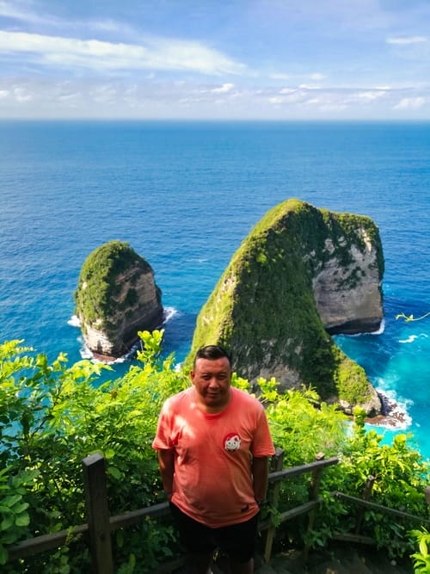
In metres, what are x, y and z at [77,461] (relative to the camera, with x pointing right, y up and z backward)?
(-1.18, -1.50, -3.69)

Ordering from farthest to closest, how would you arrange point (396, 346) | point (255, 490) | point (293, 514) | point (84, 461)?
point (396, 346) → point (293, 514) → point (255, 490) → point (84, 461)

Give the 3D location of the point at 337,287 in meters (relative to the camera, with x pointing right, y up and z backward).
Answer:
(13.42, 0.00, -47.00)

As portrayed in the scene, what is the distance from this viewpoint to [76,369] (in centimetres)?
414

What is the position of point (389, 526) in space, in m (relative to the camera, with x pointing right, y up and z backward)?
(2.54, -3.48, -6.25)

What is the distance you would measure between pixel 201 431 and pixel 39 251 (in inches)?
2725

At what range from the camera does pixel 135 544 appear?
3.88 m

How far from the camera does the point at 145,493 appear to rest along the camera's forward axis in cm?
405

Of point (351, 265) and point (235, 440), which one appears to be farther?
point (351, 265)

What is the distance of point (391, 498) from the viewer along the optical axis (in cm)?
636

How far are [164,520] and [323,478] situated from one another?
2.58 metres

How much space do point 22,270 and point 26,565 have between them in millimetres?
60809

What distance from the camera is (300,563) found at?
5512 mm

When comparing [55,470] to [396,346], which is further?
[396,346]

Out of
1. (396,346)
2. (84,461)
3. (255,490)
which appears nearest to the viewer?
(84,461)

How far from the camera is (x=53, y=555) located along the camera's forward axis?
3348 millimetres

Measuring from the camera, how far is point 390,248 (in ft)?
228

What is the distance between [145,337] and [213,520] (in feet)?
7.21

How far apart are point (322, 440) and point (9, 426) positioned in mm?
4378

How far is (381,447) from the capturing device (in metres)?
6.43

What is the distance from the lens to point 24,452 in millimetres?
3539

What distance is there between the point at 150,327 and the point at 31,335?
467 inches
